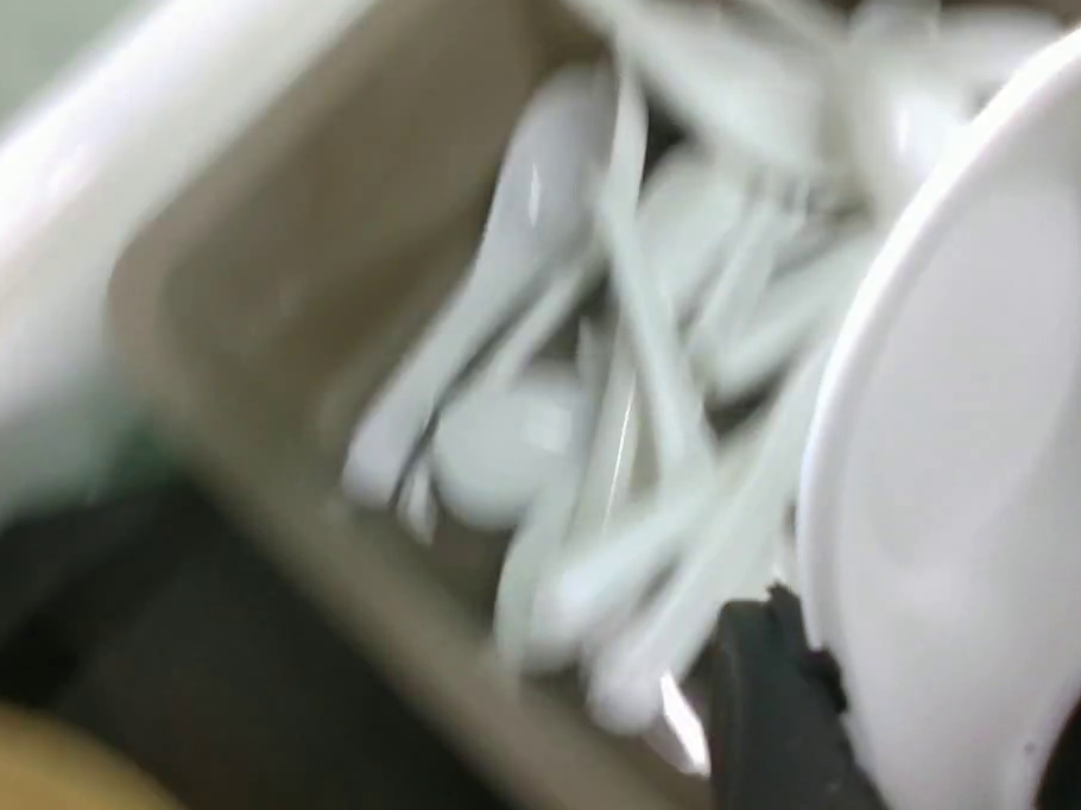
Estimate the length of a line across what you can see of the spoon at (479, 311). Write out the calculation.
Physical size ≈ 15.5 cm
Opposite edges: (377, 505), (603, 78)
Size in pixels = √((603 − 377)² + (505 − 78)²) = 483 px
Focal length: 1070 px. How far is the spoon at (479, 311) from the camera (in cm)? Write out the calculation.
Distance = focal length × physical size ÷ size in pixels = 1070 × 15.5 ÷ 483 = 34.3 cm
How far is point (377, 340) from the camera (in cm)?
35.0
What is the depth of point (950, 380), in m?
0.098
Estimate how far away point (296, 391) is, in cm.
33.4
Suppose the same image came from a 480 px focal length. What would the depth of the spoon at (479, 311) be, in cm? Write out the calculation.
Distance = focal length × physical size ÷ size in pixels = 480 × 15.5 ÷ 483 = 15.4 cm
